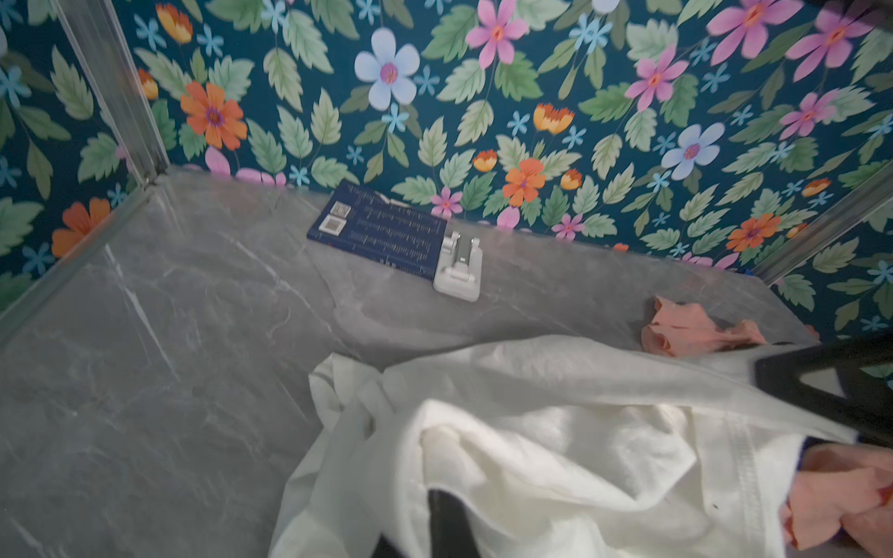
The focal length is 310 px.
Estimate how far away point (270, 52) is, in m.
0.411
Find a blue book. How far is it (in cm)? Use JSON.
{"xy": [376, 229], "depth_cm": 47.0}
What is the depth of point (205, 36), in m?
0.397
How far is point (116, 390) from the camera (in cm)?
27.4
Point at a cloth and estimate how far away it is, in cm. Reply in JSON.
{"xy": [662, 450], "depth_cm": 17.1}
